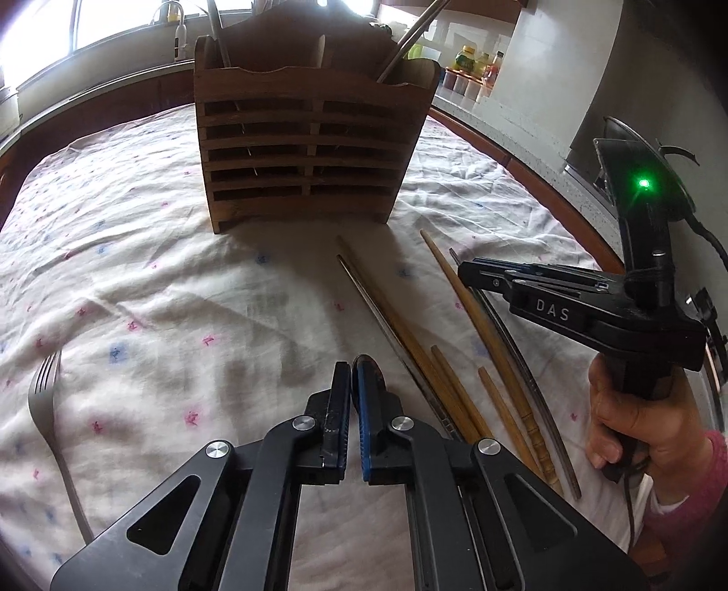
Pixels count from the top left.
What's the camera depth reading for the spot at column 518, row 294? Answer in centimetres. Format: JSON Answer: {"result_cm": 13.6}
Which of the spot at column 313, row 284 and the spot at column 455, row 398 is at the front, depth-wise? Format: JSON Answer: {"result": "spot at column 455, row 398"}
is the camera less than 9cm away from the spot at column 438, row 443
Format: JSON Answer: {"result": true}
